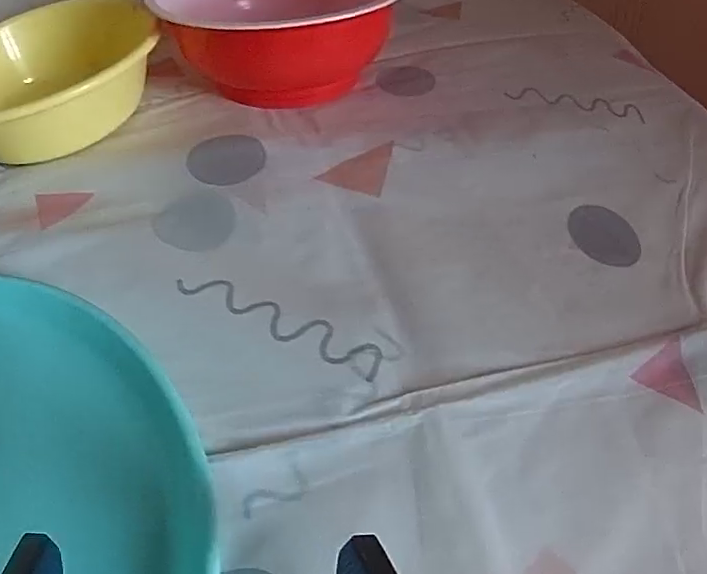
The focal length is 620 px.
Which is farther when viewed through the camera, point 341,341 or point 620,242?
point 620,242

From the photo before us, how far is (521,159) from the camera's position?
24.9 centimetres

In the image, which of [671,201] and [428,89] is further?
[428,89]

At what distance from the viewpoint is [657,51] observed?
628mm

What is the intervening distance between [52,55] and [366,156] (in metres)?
0.176

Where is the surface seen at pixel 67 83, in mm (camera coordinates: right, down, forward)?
(-141, -111, 284)

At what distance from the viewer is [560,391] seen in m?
0.179

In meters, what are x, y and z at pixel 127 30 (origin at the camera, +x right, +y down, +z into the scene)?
(-0.101, -0.129, 0.269)

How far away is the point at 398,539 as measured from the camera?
14.7 cm

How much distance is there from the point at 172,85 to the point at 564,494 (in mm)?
246

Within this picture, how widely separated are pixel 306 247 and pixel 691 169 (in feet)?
0.617

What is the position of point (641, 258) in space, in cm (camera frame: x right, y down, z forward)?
(11.2, -1.4, 21.9)

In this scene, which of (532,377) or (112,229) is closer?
(532,377)

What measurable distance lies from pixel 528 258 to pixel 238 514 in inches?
5.20

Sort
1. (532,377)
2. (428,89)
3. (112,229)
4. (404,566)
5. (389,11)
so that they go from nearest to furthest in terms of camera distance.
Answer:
1. (404,566)
2. (532,377)
3. (112,229)
4. (389,11)
5. (428,89)

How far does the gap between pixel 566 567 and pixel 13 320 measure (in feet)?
0.611

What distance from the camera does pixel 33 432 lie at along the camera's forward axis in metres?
0.158

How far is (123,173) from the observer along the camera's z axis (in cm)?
23.7

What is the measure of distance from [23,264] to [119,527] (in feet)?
0.369

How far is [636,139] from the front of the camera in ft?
0.864

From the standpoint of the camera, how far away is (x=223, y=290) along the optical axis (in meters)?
0.197

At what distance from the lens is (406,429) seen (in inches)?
6.60

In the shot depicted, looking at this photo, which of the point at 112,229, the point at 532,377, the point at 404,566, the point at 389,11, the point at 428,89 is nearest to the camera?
the point at 404,566
